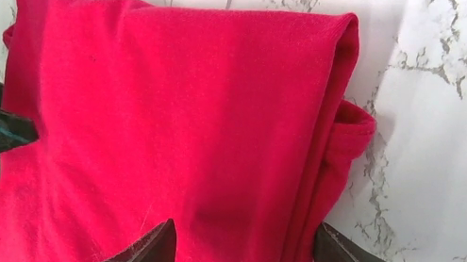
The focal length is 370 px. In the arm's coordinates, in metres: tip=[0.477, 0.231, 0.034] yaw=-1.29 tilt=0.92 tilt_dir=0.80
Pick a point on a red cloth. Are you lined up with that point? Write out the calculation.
Red cloth: at (207, 119)
Spot straight below the gripper: (243, 232)
Gap right in the image ≈ -0.015 m
Gap up in the image ≈ 0.045 m
Image right, in the arm's axes = (cos(yaw), sin(yaw)) = (cos(-1.29), sin(-1.29)) = (0.277, -0.961)
Image up, in the arm's axes = (-sin(yaw), cos(yaw)) = (0.961, 0.277)
Move = gap right × image right + gap up × image up = -0.015 × (0.277, -0.961) + 0.045 × (0.961, 0.277) = (0.039, 0.027) m
Goal = tip + move = (0.477, 0.231) + (0.039, 0.027) = (0.516, 0.258) m
Length of the move = √(0.039² + 0.027²) = 0.047 m
Lined up (within 0.02 m)? 0.047 ≥ 0.02, so no
